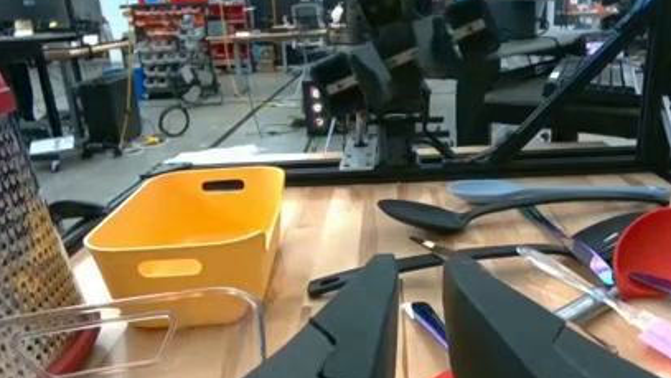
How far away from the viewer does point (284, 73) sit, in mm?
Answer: around 4612 millimeters
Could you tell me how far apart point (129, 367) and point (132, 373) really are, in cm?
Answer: around 0.9 centimeters
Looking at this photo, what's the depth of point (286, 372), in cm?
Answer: around 6.2 centimeters
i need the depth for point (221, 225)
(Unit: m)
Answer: around 0.574 meters
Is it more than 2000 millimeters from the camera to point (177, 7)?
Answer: yes
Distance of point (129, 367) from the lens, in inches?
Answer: around 15.1 inches
